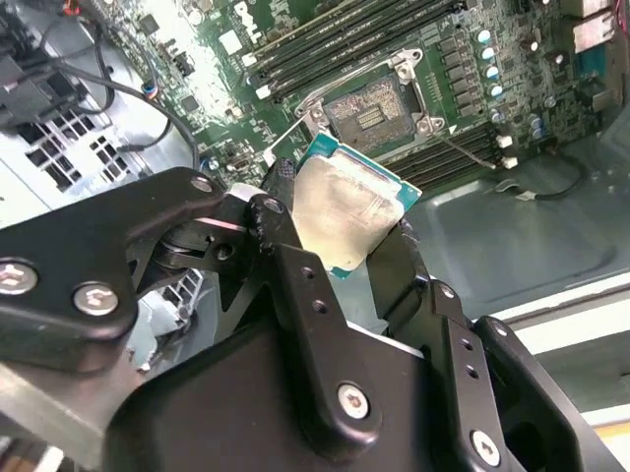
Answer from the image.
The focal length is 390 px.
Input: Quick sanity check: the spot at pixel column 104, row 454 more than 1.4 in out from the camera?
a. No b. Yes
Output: b
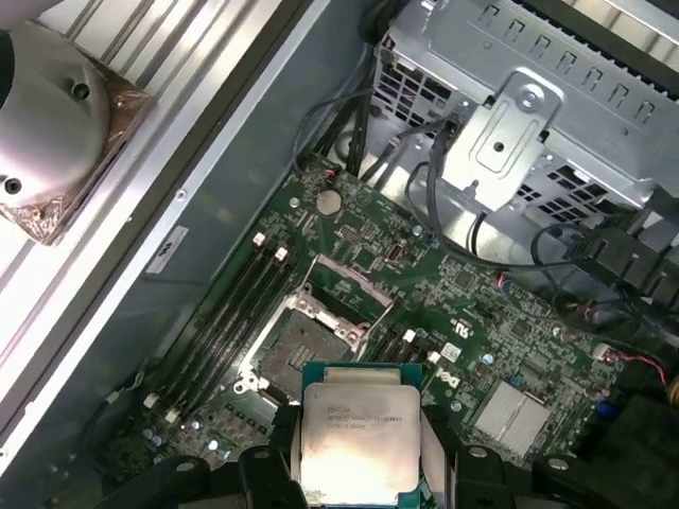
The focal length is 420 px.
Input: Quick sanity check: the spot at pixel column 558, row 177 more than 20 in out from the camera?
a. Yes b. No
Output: b
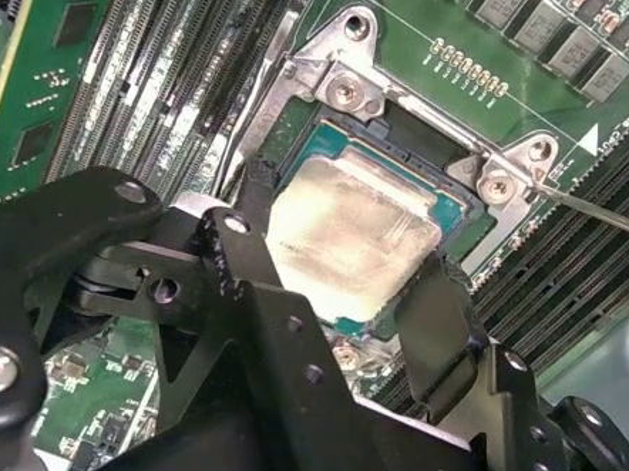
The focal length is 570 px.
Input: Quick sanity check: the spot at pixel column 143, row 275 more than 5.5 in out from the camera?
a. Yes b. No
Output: b
